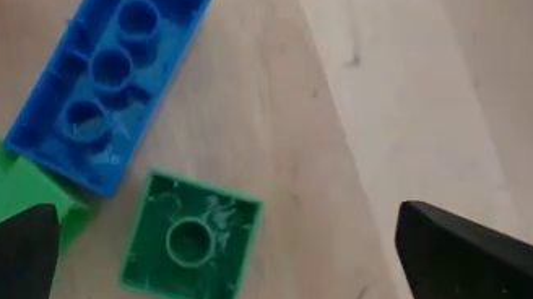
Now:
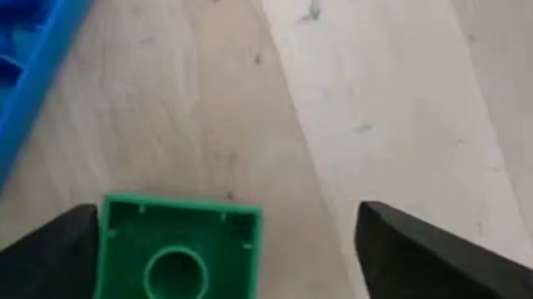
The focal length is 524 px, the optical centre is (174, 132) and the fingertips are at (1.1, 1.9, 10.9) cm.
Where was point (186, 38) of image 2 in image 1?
[259, 75]
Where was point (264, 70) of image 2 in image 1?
[319, 102]
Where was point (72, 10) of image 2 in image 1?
[184, 51]
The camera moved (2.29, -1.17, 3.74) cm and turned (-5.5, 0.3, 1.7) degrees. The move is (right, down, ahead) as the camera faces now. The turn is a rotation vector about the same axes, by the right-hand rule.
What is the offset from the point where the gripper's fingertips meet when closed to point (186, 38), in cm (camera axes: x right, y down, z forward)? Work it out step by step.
Same point in image 1: (259, 75)
Lens distortion: small
Corrected for the turn = (259, 75) rotated by (5.5, -0.3, -1.7) degrees = (255, 21)
Parallax in x = 255 - 186 = 69 px
Pixels from centre = 255 - 174 = 81 px
Depth = (focal length × move right - pixels from centre × move ahead) / parallax = (524 × 2.29 - 81 × 3.74) / 69 = (1199.96 - 302.94) / 69 = 897.02 / 69 = 13.0 cm
Right of the camera = (x - centre x) × depth / focal length = (186 - 174) × 13.0 / 524 = 0.3 cm
Down from the camera = (y - centre y) × depth / focal length = (38 - 132) × 13.0 / 524 = -2.3 cm
Offset = (right, down, depth) - fingertips = (0.3, -2.3, 13.0) - (1.1, 1.9, 10.9) = (-0.8, -4.2, 2.1) cm
If I closed now, would that point be between the fingertips? no
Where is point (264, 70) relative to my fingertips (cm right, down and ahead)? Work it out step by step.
Same point in image 1: (319, 102)
Lens distortion: small
Corrected for the turn = (319, 102) rotated by (5.5, -0.3, -1.7) degrees = (316, 47)
Parallax in x = 316 - 264 = 52 px
Pixels from centre = 316 - 174 = 142 px
Depth = (focal length × move right - pixels from centre × move ahead) / parallax = (524 × 2.29 - 142 × 3.74) / 52 = (1199.96 - 531.08) / 52 = 668.88 / 52 = 12.9 cm
Right of the camera = (x - centre x) × depth / focal length = (264 - 174) × 12.9 / 524 = 2.2 cm
Down from the camera = (y - centre y) × depth / focal length = (70 - 132) × 12.9 / 524 = -1.5 cm
Offset = (right, down, depth) - fingertips = (2.2, -1.5, 12.9) - (1.1, 1.9, 10.9) = (1.1, -3.4, 2.0) cm
If I closed now, would that point be between the fingertips? no
